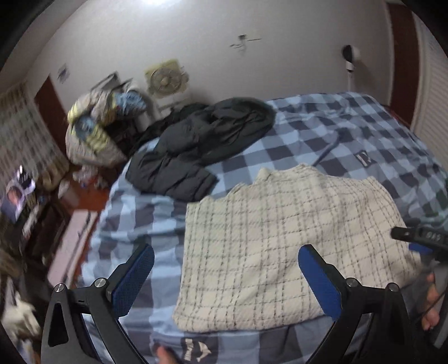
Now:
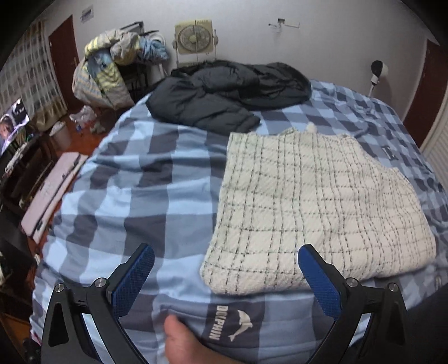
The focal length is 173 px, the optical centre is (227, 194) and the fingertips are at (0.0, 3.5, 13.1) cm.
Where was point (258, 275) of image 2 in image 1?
[203, 322]
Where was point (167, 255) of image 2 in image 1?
[155, 306]
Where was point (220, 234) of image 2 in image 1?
[183, 292]
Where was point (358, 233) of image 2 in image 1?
[298, 279]
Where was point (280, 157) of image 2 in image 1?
[228, 219]
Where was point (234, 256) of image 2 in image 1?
[193, 307]
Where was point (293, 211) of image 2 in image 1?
[237, 268]
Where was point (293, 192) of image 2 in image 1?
[239, 249]
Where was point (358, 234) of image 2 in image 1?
[298, 281]
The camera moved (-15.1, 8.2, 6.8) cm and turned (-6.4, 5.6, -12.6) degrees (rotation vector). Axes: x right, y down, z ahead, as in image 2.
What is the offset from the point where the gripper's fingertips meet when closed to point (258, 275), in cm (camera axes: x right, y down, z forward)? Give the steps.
Match in image 1: (203, 322)
Lens distortion: too large to triangulate
Depth by eye ≈ 20.0 cm
Right of the camera ≈ 3.9 cm
Down from the camera ≈ 10.4 cm
From the fingertips = (right, down, depth) - fingertips = (3.9, 10.4, 20.0) - (0.0, 3.5, 13.1) = (3.9, 6.9, 6.9) cm
If I closed now, would that point be between the fingertips? no
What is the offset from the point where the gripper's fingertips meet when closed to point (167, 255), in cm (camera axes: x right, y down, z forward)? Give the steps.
Match in image 1: (155, 306)
Lens distortion: too large to triangulate
Depth by eye ≈ 24.5 cm
Right of the camera ≈ -9.4 cm
Down from the camera ≈ 9.4 cm
From the fingertips = (right, down, depth) - fingertips = (-9.4, 9.4, 24.5) - (0.0, 3.5, 13.1) = (-9.4, 5.9, 11.4) cm
If I closed now, would that point be between the fingertips? no
